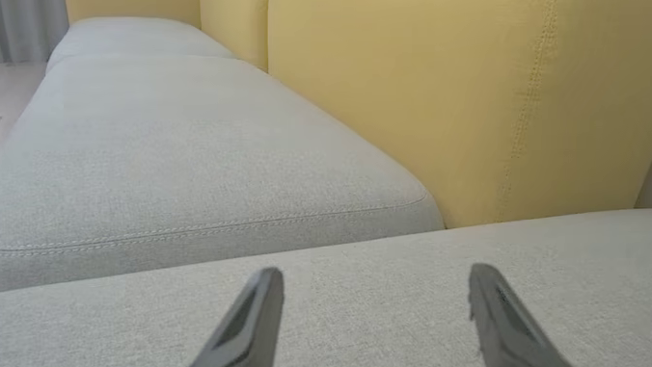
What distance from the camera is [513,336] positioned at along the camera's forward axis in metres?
0.076

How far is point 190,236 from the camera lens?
507 millimetres

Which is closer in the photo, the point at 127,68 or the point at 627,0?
the point at 627,0

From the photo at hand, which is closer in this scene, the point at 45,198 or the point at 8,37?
the point at 45,198

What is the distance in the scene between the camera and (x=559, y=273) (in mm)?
358

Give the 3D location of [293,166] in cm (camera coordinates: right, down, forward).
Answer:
(-4.0, -2.1, 62.5)

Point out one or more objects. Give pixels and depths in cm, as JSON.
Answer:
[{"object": "yellow backrest", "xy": [479, 65], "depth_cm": 62.0}]

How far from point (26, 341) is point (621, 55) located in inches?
25.94

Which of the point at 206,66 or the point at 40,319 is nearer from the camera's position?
the point at 40,319

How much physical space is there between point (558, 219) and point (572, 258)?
13.9 centimetres

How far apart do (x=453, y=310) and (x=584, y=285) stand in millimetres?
119

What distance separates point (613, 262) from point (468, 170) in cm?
28.7

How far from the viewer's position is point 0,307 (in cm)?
32.1

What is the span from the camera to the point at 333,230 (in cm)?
55.9

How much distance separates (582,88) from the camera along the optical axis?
1.854 feet

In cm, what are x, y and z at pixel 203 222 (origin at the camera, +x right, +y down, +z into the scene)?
(-13.0, 4.2, 51.8)

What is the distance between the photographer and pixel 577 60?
1.807ft

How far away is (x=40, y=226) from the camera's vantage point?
47.9cm
